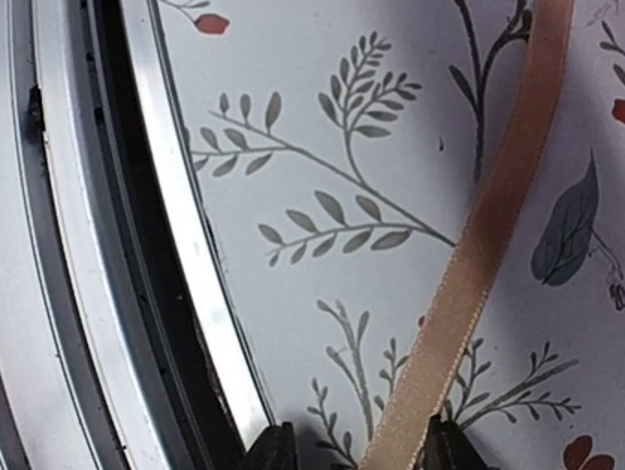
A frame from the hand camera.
[request] How far does the camera sit from the spot at pixel 419,133?
(1) 23.4 cm (2) 10.7 cm
[reply] 2
[request] please estimate depth for the spot at pixel 190,412
(1) 6.6 cm (2) 17.6 cm (3) 28.9 cm (4) 10.8 cm
[reply] 4
[request] Give the depth of the spot at pixel 23,178 relative to the camera.
(1) 26.4 cm (2) 7.4 cm (3) 11.3 cm (4) 17.3 cm
[reply] 3
[request] Work out how far the spot at pixel 577,291 is from the camera's viewpoint.
(1) 9.9 cm (2) 6.7 cm
[reply] 1
[request] Looking at this photo, what's the depth of the spot at pixel 251,388?
(1) 22.7 cm (2) 10.3 cm (3) 49.8 cm (4) 109.5 cm
[reply] 2
[request] I need the actual distance from the spot at pixel 23,178 to the spot at pixel 429,47, not the on-screen one.
(1) 7.0 cm (2) 10.4 cm (3) 15.4 cm (4) 22.7 cm
[reply] 2
[request] For this image, is the spot at pixel 429,47 less than 4.7 cm away from the camera?
(1) No (2) Yes
[reply] 1
[request] Tell me how far it is between the spot at pixel 190,412 and the spot at pixel 577,291.
(1) 8.9 cm (2) 4.8 cm (3) 2.6 cm
[reply] 1
